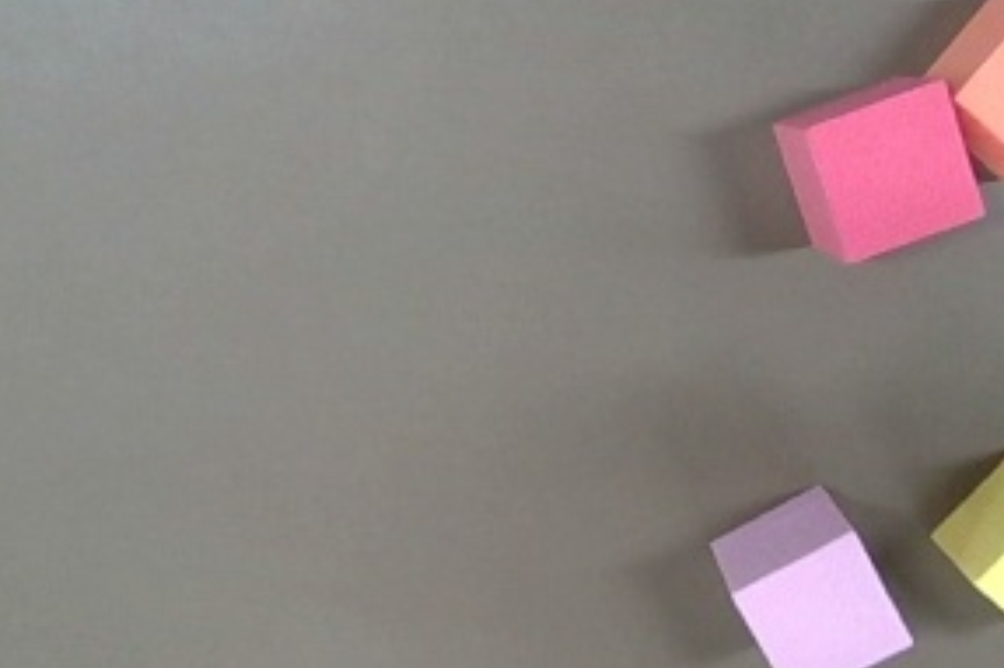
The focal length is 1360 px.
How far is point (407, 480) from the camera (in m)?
0.643
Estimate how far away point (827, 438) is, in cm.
63.9
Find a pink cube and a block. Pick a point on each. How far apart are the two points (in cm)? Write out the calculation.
Pink cube: at (879, 173), depth ≈ 55.5 cm
Block: at (802, 582), depth ≈ 58.5 cm
Offset across the image ≈ 17.5 cm
Depth offset = 58.5 - 55.5 = 3.0 cm
Straight-line distance = sqrt(offset across the image^2 + depth offset^2) = sqrt(17.5^2 + 3.0^2) = 17.8 cm
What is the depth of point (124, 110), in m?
0.613
